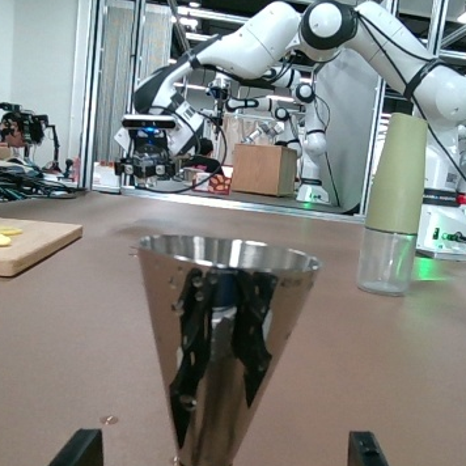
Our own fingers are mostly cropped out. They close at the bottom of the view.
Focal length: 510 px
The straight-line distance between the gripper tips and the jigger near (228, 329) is 7.0 centimeters.
